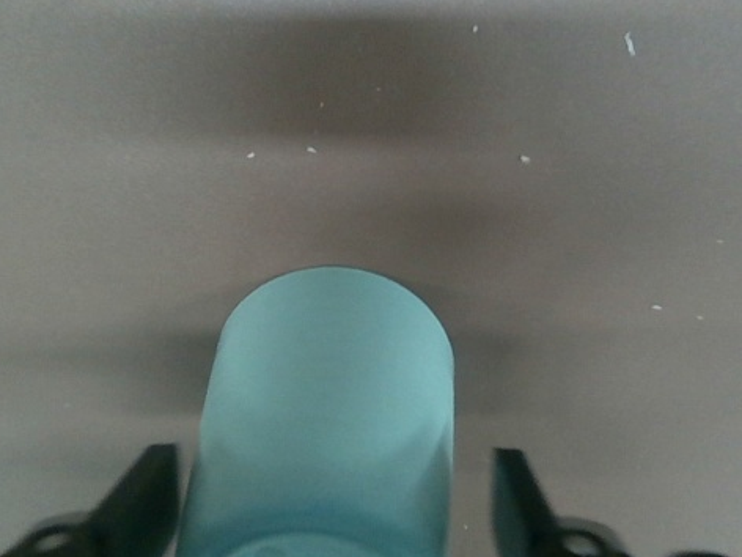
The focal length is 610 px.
the mint cup at (316, 512) distance (gripper tips): 2.1 inches
